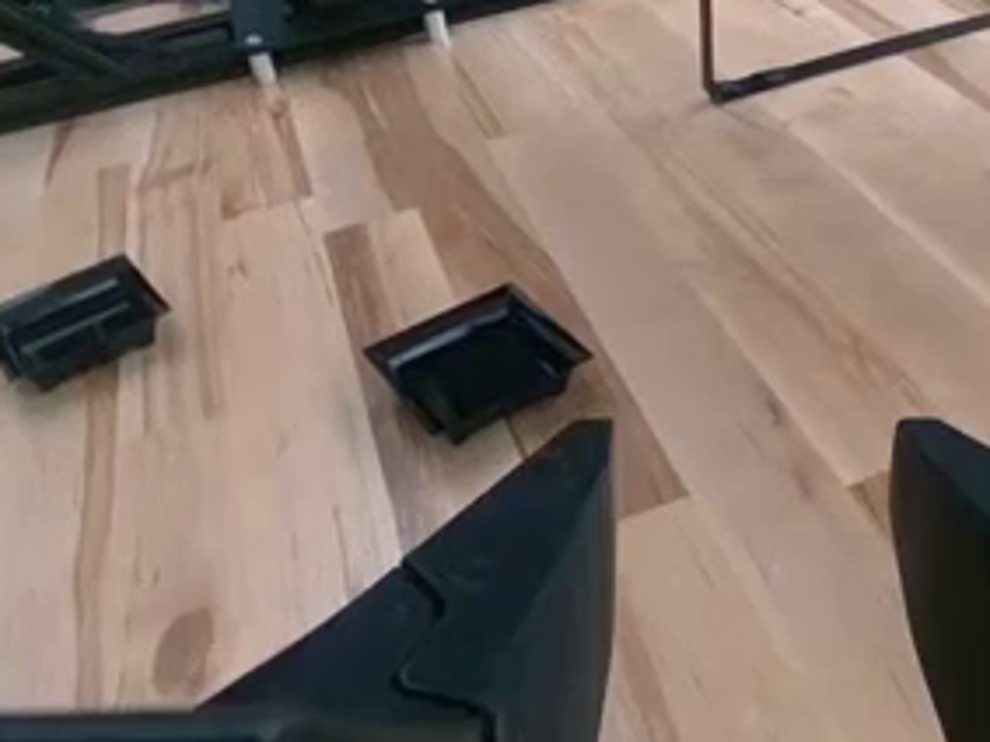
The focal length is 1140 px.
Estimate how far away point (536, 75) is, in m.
0.63
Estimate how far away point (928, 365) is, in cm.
39.0
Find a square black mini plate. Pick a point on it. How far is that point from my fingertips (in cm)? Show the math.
Where the fingertips would meet: at (773, 457), depth: about 10.9 cm
Square black mini plate: at (481, 358), depth: about 40.4 cm
Ahead = object depth - fingertip depth = 40.4 - 10.9 = 29.5 cm
Right of the fingertips: about -7.5 cm
Down from the fingertips: about 1.5 cm
Total distance = sqrt(ahead^2 + right^2 + down^2) = sqrt(29.5^2 + (-7.5)^2 + 1.5^2) = 30.5 cm
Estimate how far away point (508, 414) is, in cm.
39.2
